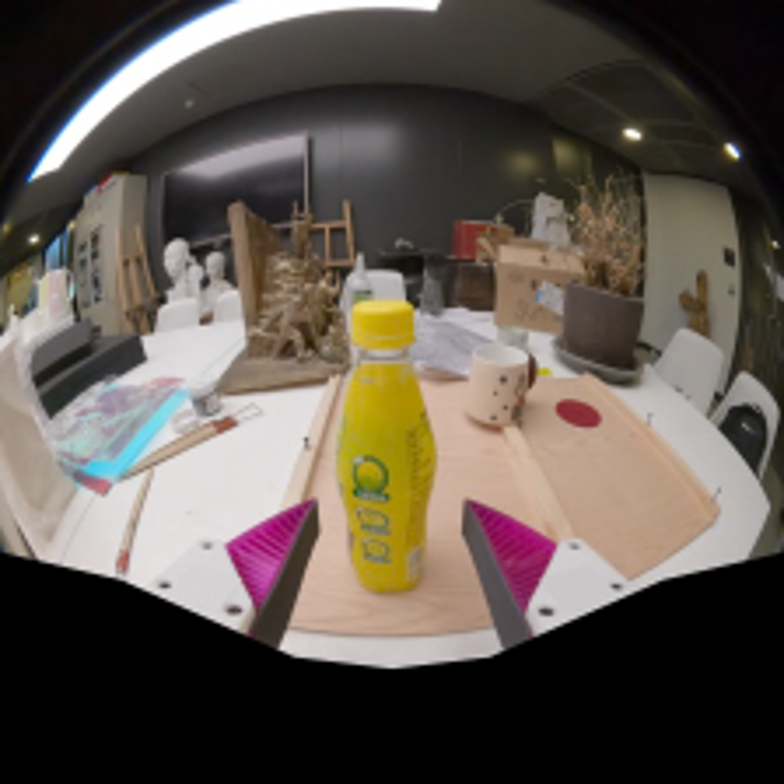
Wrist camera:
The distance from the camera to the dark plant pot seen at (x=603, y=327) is 0.550 meters.
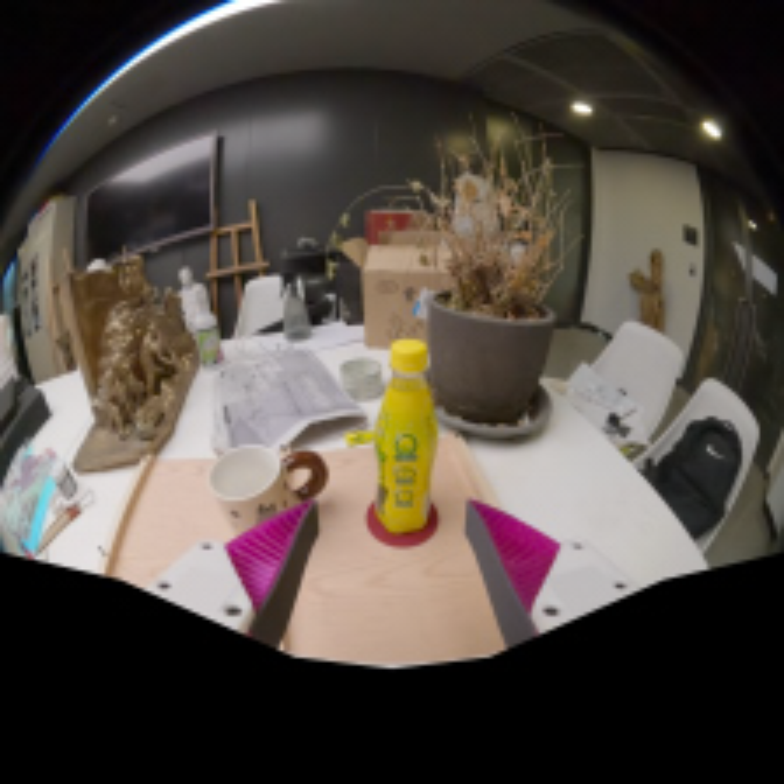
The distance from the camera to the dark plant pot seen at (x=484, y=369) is 0.453 meters.
